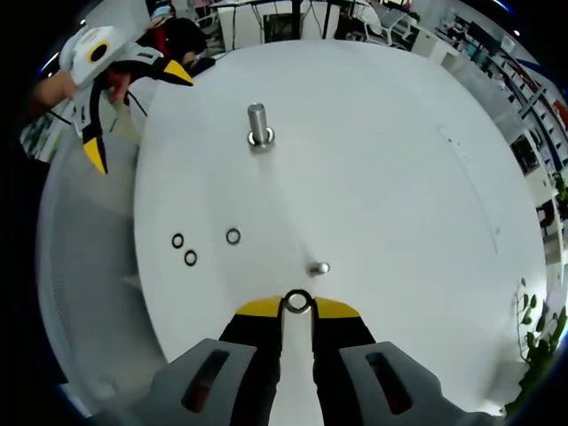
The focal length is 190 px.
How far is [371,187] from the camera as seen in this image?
0.22 metres

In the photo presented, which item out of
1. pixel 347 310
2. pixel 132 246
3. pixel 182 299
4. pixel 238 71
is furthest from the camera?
pixel 238 71

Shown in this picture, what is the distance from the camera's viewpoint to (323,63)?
0.32 metres

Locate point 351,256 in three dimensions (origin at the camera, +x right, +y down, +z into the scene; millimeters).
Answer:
(66, 42, 191)

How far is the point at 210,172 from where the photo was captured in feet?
0.73

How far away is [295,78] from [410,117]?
234mm

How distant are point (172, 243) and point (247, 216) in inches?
3.91

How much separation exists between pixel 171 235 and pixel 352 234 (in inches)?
8.36

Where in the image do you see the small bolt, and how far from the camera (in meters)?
(319, 267), 0.175 meters

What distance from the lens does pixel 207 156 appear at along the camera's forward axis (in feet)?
0.76

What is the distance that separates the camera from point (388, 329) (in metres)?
0.16

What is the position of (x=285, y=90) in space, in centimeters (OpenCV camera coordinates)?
(-0.9, -22.5, 28.0)

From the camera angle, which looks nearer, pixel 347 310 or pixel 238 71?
pixel 347 310

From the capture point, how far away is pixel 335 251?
0.631 feet

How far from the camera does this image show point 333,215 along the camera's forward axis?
0.20 m

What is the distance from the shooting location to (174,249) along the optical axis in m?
0.19

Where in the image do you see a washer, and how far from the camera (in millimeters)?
(288, 301), 121 millimeters

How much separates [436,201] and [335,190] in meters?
0.16

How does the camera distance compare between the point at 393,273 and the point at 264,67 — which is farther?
the point at 264,67
